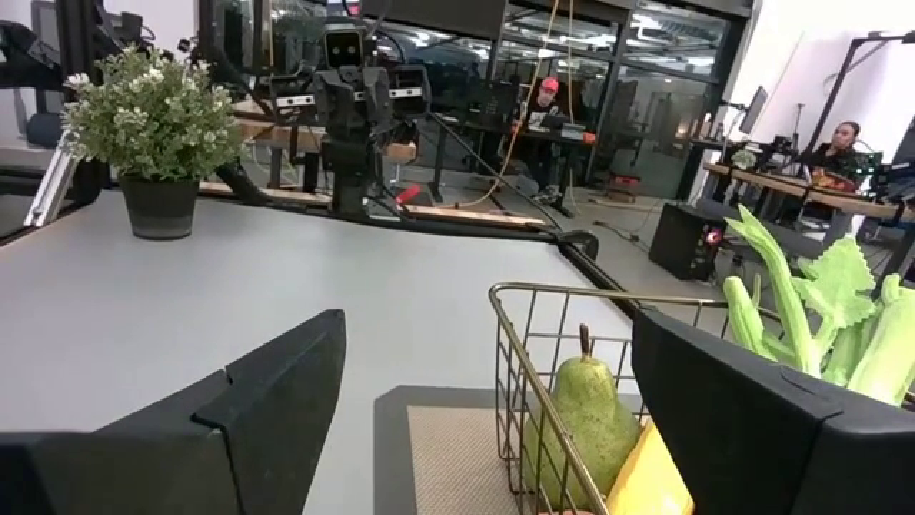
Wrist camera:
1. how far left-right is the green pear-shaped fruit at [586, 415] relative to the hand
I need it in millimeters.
right by 66
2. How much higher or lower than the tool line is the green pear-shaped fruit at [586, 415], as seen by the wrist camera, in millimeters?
down by 127
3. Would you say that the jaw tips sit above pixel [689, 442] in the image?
yes
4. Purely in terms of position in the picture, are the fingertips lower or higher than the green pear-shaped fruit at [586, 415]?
higher
